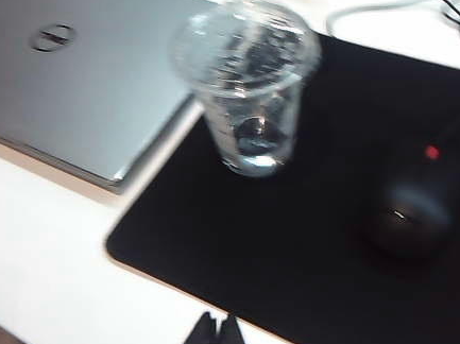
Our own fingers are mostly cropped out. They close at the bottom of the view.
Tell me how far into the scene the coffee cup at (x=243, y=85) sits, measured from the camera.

0.292 m

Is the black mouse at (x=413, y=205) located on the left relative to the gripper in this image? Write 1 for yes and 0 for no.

0

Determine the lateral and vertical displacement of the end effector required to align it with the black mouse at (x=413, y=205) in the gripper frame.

right: 0.103 m, down: 0.121 m

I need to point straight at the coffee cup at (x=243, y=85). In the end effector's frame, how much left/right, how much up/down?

left: 0.009 m, down: 0.040 m

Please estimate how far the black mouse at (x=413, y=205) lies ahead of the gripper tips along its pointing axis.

0.194 m

